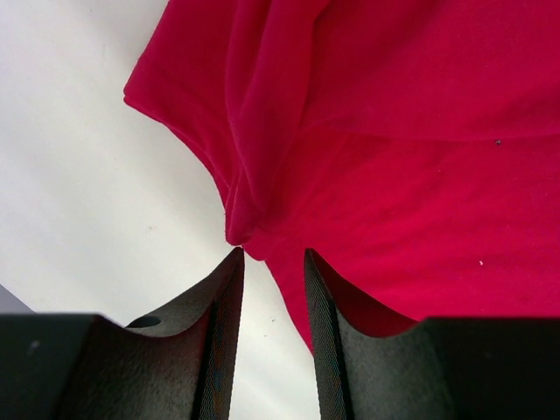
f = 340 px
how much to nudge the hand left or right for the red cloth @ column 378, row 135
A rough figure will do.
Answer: Probably 5 centimetres right.
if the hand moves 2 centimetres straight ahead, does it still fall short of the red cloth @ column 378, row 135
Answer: Yes
